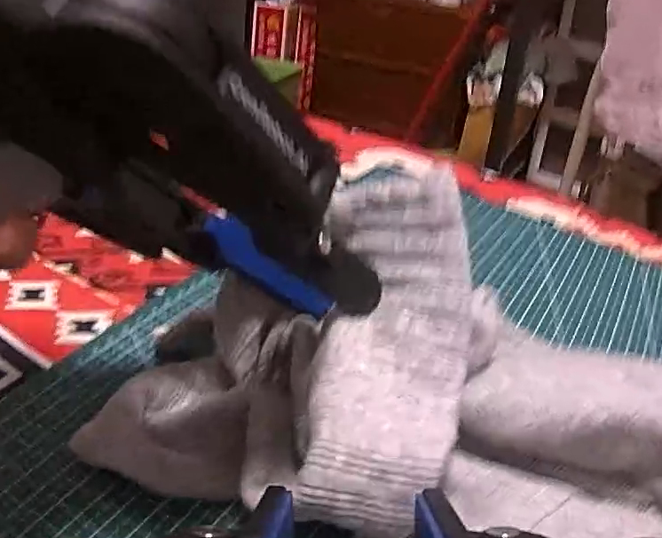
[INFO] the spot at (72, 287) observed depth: 33.2 cm
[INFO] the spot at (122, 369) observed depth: 27.6 cm
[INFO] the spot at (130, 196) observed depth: 18.9 cm
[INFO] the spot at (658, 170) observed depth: 153.1 cm
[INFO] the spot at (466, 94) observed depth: 173.5 cm
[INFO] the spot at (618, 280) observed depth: 40.2 cm
